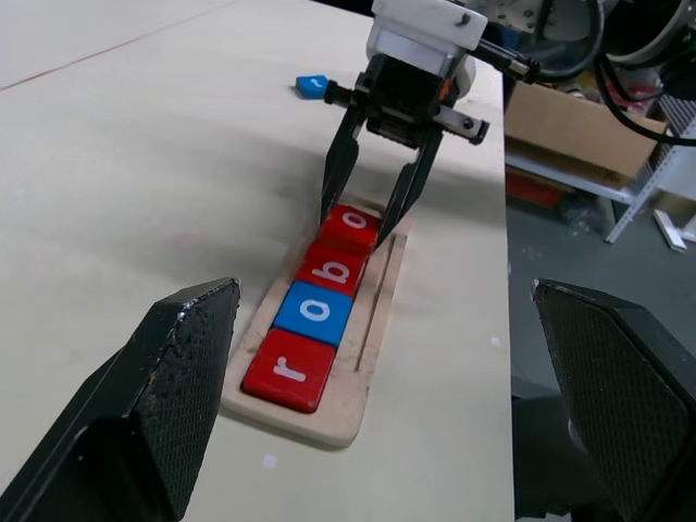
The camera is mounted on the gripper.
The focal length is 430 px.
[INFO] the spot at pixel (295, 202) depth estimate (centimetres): 29.1
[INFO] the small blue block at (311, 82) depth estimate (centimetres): 42.7
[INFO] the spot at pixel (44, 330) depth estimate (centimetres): 18.7
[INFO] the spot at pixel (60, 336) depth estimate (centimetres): 18.6
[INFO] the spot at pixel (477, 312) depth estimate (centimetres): 24.8
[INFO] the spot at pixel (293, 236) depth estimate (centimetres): 26.4
